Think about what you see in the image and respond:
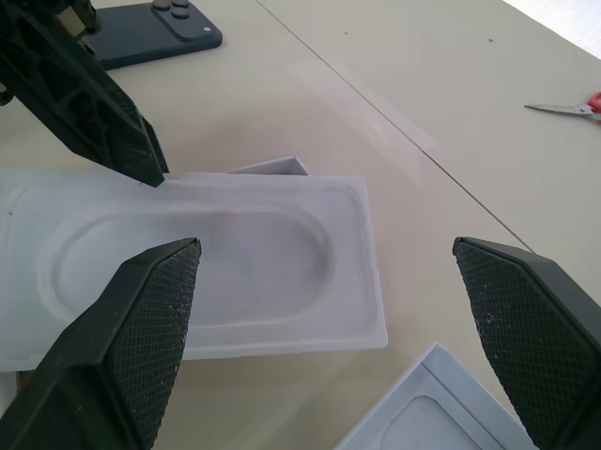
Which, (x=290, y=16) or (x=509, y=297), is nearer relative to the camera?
(x=509, y=297)

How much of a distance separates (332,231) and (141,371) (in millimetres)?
104

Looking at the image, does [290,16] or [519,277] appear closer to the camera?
[519,277]

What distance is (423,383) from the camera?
187 mm

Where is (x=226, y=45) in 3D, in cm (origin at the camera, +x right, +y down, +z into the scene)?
(-6.8, -17.9, 36.6)

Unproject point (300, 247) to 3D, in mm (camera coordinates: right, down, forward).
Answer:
(2, 9, 154)

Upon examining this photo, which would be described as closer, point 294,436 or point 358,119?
point 294,436

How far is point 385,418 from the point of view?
17.1 centimetres

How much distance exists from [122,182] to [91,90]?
0.040 m

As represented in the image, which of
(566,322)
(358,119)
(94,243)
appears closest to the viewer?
(566,322)

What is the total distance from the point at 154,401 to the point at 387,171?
0.833ft

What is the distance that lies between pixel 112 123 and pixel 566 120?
0.430m

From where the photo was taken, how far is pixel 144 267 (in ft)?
0.240

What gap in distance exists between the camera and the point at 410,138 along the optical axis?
32.1 centimetres

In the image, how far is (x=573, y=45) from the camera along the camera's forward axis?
1.591 ft

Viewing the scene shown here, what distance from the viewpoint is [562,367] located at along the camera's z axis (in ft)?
0.200

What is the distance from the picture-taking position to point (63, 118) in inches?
4.83

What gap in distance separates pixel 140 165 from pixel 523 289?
124 millimetres

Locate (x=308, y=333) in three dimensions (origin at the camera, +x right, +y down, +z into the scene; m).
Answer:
(0.005, 0.043, 0.145)

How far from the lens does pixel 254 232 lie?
153 millimetres

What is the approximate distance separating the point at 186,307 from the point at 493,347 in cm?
7.1

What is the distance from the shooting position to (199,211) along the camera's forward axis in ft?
0.495

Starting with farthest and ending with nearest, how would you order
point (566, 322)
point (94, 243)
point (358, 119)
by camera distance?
1. point (358, 119)
2. point (94, 243)
3. point (566, 322)
